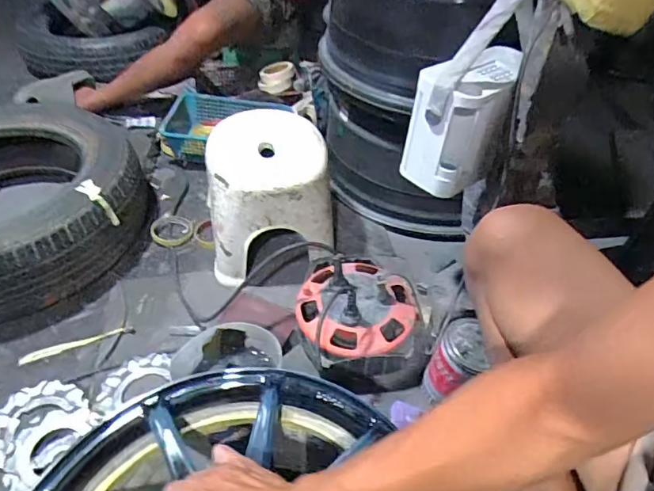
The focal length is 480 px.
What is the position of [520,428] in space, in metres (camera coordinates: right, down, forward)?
(0.140, 0.132, 0.344)

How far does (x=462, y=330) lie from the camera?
73.8cm

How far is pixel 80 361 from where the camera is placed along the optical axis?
819 millimetres

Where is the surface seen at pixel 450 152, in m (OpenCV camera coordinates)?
(0.170, -0.127, 0.658)

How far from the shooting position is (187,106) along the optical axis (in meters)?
1.223

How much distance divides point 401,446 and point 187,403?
0.993 ft

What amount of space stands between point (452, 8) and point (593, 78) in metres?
0.247

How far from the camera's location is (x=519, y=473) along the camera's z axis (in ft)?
1.140

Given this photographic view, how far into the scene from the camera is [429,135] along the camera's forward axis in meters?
0.648

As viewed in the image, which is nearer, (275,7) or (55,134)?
(55,134)

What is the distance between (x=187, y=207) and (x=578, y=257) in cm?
85.1

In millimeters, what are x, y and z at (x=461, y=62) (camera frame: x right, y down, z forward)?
(166, -225, 593)

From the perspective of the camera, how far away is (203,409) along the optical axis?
583 mm

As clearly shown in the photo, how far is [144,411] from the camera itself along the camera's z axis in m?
0.555

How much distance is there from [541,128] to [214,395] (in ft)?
1.768

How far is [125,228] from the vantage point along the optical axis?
924mm

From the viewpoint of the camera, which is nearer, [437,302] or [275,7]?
[437,302]

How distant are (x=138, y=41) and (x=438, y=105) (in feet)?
3.790

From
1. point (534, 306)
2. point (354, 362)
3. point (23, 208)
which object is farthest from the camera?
point (23, 208)

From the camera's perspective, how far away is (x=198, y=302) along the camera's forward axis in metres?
0.900

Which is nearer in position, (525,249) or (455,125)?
(525,249)

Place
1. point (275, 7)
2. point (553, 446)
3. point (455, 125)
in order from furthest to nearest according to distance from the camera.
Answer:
point (275, 7), point (455, 125), point (553, 446)

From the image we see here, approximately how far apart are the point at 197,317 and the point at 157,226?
10.10 inches
